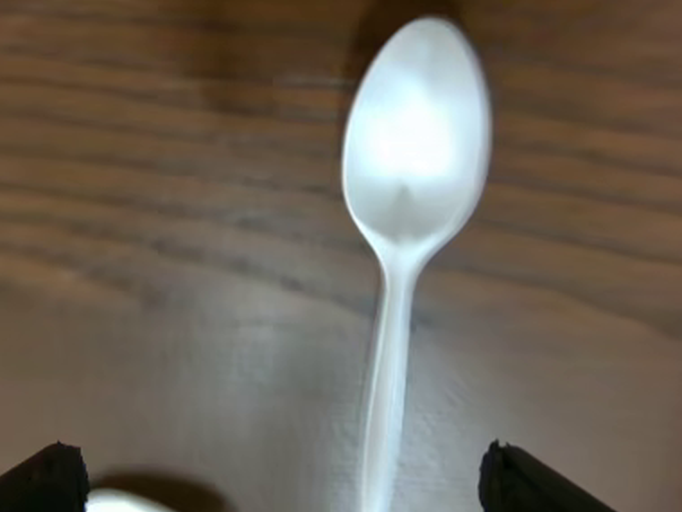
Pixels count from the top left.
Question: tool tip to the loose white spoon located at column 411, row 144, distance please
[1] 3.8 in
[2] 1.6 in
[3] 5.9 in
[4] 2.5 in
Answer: 1

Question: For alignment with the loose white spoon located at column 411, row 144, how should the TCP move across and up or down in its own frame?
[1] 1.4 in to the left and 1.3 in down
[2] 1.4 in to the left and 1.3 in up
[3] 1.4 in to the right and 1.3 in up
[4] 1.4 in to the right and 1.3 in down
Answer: 3

